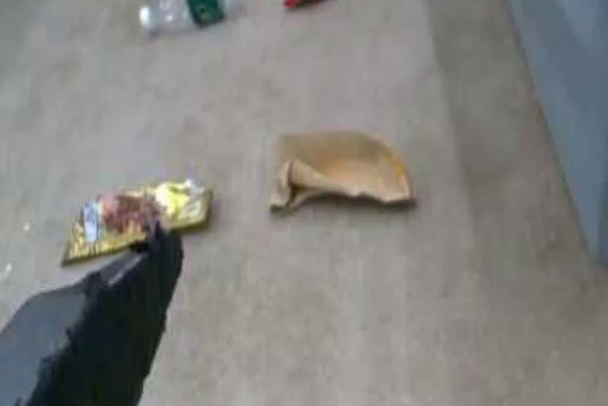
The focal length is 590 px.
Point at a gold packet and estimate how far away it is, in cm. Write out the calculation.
Position in the image: (116, 221)
Endpoints: (70, 234), (211, 197)
Size in pixels = √((211 - 70)² + (234 - 197)²) = 146 px
Physical size ≈ 19.8 cm
Distance from the camera = focal length × physical size / size in pixels = 590 × 19.8 / 146 = 80.0 cm
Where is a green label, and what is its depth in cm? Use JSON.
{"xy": [204, 0], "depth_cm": 103.1}
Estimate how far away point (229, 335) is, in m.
0.65
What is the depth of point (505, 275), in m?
0.64
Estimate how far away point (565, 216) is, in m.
0.67
